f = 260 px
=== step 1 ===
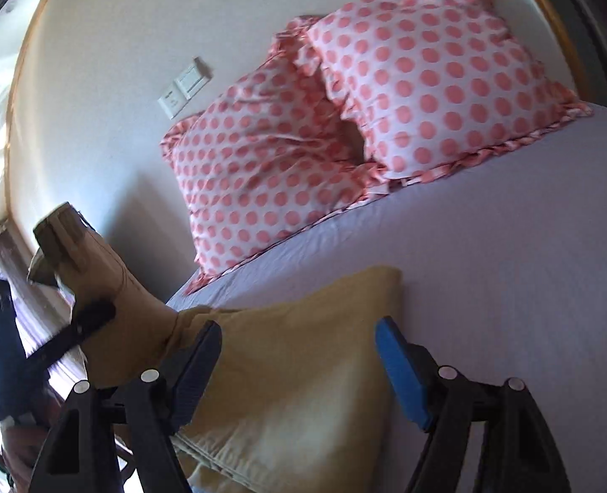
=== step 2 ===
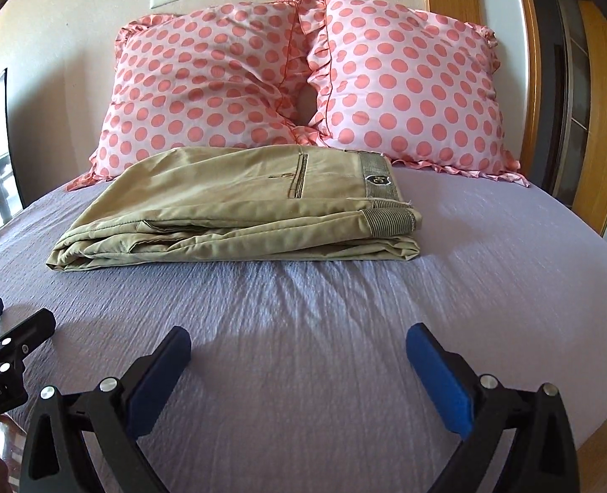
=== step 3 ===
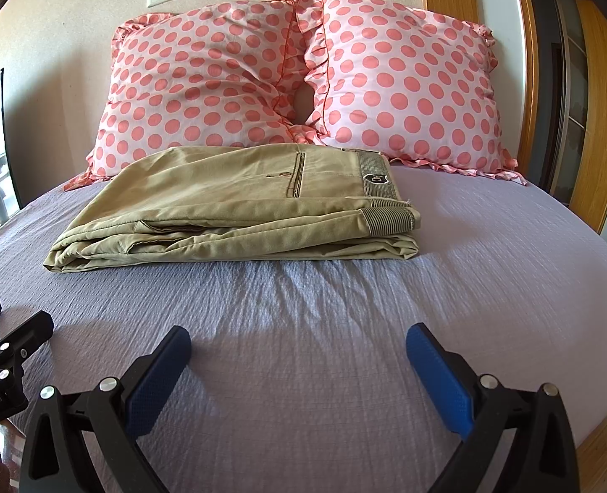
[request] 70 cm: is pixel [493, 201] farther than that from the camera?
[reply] no
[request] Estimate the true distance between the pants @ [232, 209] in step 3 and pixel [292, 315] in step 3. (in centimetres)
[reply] 7.6 cm
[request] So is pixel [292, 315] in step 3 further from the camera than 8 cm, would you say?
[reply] yes
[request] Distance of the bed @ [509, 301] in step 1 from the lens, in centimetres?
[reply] 13.0 cm
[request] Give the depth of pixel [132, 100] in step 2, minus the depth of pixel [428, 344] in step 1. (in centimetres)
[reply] 22.1 cm
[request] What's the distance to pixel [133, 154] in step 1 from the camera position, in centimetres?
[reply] 70.8 cm
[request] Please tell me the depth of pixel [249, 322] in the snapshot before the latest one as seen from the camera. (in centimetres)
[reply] 12.2 cm
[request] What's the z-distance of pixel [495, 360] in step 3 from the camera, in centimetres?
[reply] 9.4 cm
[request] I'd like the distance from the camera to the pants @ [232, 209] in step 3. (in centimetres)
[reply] 15.8 cm
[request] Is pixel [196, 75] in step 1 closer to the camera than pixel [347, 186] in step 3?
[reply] no
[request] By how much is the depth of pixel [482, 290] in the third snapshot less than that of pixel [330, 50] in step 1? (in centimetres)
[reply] 22.9 cm
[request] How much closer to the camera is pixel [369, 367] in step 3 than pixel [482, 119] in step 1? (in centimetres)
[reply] 16.9 cm
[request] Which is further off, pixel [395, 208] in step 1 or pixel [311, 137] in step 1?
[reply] pixel [311, 137] in step 1
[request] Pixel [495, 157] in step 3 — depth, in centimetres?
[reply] 37.3 cm
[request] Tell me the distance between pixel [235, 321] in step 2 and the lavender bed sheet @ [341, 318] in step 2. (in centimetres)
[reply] 5.3 cm
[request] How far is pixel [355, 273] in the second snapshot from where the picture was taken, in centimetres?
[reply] 15.4 cm
